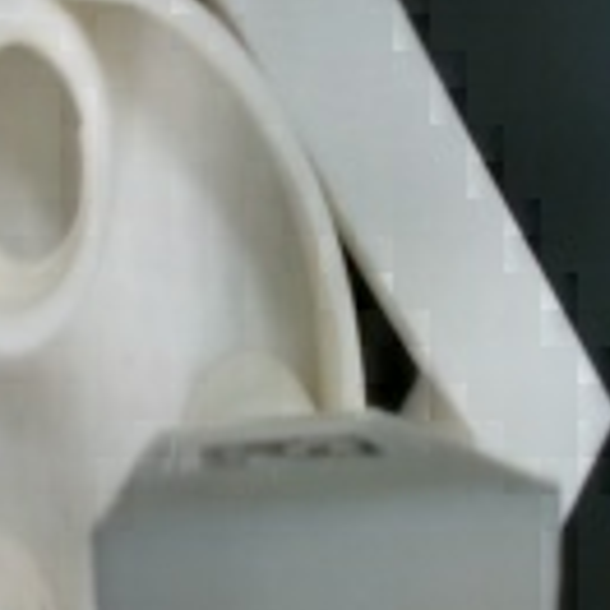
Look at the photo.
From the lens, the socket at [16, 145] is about 5.4 inches away.
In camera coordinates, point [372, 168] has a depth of 5.0 inches.
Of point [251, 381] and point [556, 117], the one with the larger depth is point [556, 117].
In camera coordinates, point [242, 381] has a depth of 5.7 inches.
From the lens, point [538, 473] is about 5.5 inches away.
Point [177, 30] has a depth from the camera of 4.7 inches.
